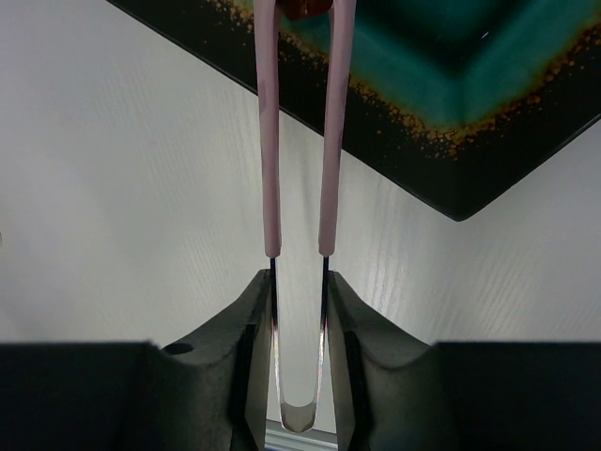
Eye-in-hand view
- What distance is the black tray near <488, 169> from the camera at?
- 147 mm.
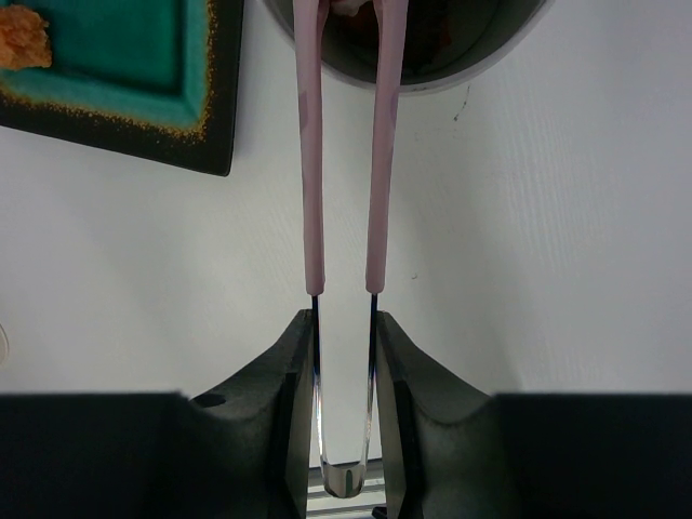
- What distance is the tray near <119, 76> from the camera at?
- 289 mm.
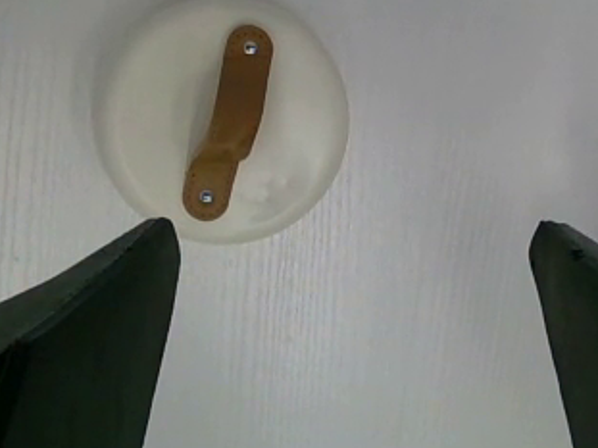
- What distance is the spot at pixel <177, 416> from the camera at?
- 362 mm.
